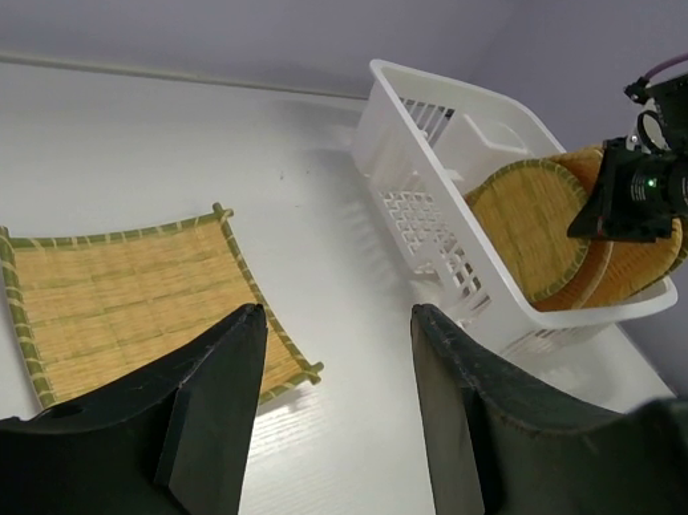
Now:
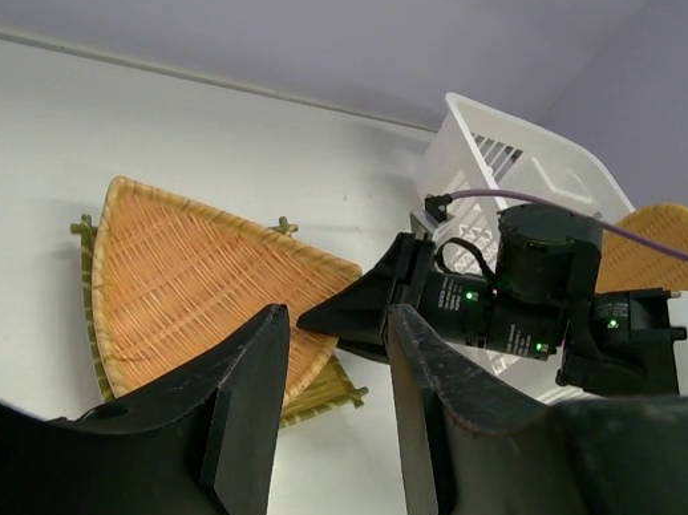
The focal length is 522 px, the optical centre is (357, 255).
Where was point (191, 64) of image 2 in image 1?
[101, 56]
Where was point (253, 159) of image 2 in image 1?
[179, 149]
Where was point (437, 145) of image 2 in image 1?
[368, 114]
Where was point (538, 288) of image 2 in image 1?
moved
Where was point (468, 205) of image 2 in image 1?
[405, 170]
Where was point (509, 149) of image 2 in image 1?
[441, 109]
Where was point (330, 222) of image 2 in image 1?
[267, 203]
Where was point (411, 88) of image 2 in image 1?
[336, 58]
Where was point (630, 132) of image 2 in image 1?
[555, 80]
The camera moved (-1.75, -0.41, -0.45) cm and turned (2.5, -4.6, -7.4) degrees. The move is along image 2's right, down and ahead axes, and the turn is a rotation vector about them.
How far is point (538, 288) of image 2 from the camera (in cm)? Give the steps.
In image 1: it moved, so can't triangulate
Depth by eye ≈ 35.9 cm
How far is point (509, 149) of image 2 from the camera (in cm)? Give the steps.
In image 1: (441, 109)
Lens distortion: small
Corrected for the turn = (441, 109) rotated by (-2.5, 4.6, 7.4) degrees = (500, 146)
Shift in x = 500 - 509 = -9 px, too small to triangulate
Depth by eye ≈ 78.1 cm
